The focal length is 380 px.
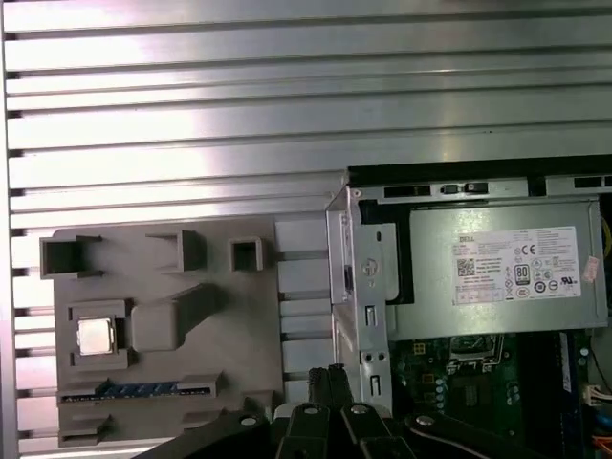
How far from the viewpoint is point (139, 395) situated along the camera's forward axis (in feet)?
1.121

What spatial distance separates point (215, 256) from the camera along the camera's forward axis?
372 mm

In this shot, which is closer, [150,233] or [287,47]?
[150,233]

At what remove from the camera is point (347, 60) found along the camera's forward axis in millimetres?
388

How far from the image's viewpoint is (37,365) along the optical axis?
1.215ft

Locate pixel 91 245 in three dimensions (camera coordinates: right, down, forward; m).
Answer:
(-0.212, 0.011, 0.369)

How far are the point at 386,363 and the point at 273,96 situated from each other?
0.288 metres

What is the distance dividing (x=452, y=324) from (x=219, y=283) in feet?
0.743

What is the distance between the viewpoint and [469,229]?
0.225m

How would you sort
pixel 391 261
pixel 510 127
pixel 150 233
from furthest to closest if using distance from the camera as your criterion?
pixel 510 127 > pixel 150 233 > pixel 391 261

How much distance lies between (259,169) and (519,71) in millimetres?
291

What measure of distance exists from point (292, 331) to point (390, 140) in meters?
0.218

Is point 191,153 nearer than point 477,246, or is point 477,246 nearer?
point 477,246

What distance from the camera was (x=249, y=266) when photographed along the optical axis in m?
0.364

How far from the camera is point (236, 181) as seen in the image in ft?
1.251

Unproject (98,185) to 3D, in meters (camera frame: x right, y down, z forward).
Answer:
(-0.209, -0.049, 0.378)

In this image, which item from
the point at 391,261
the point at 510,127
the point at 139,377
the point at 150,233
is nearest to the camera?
the point at 391,261

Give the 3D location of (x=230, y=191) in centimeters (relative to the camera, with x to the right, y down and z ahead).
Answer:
(-7.6, -4.3, 38.1)

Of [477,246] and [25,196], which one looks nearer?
[477,246]

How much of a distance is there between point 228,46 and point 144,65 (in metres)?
0.087

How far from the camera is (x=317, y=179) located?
383 millimetres

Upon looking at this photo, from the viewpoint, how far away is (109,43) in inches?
15.04

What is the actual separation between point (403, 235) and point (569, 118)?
0.311m
